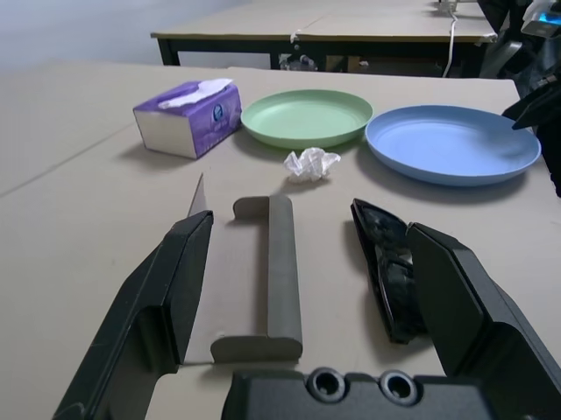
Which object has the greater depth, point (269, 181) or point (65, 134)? point (65, 134)
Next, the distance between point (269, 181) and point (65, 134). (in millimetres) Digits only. 350
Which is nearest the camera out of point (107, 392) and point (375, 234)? point (107, 392)
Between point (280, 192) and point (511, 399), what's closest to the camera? point (511, 399)
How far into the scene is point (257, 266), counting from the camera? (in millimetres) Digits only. 297
